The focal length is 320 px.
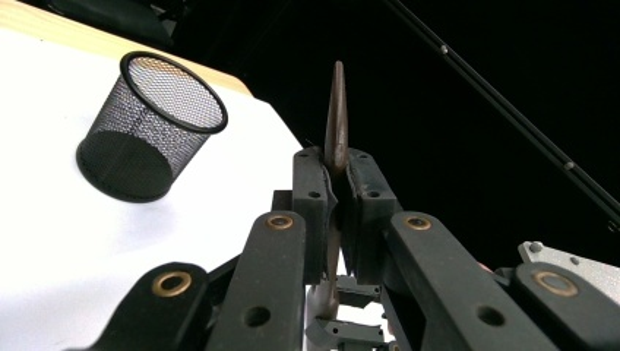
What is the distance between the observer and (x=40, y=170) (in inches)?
9.31

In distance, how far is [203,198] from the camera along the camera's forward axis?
1.124ft

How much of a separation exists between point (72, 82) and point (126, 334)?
0.362 meters

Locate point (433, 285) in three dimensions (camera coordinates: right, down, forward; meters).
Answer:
(0.022, 0.020, 0.056)

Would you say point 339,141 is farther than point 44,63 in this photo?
No

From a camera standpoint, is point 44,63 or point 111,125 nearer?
point 111,125

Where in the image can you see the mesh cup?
[149, 123]

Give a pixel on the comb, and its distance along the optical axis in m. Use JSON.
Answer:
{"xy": [337, 120], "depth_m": 0.100}

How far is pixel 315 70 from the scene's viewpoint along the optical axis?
136.5cm

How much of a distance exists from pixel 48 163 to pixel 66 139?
0.033m

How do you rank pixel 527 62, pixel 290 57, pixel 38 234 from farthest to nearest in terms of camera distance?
pixel 290 57, pixel 527 62, pixel 38 234

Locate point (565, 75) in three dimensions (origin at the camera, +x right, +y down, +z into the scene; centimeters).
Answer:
(72.8, -28.3, 88.9)

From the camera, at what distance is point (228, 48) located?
4.745 feet

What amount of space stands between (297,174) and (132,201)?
23.3cm

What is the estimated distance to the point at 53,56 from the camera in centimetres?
32.2

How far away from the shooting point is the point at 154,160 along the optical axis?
25.1 centimetres

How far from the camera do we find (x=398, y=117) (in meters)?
1.170

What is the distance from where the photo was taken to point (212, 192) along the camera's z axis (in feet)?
1.177

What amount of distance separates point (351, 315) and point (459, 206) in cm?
79.7
